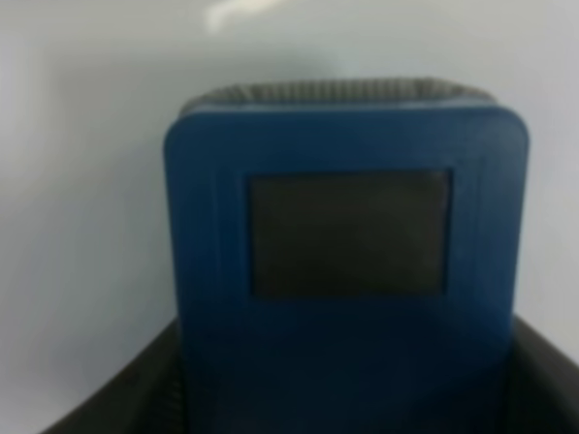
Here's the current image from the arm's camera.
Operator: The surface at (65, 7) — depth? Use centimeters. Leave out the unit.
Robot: 12.0
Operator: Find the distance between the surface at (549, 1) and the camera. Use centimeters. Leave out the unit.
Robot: 12.0
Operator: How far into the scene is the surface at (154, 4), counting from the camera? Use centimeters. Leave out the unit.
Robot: 12.0
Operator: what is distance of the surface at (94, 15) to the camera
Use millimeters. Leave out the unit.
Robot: 120
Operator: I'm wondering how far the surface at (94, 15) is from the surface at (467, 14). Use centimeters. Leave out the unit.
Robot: 7.6
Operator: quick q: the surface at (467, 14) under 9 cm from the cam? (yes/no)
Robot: No
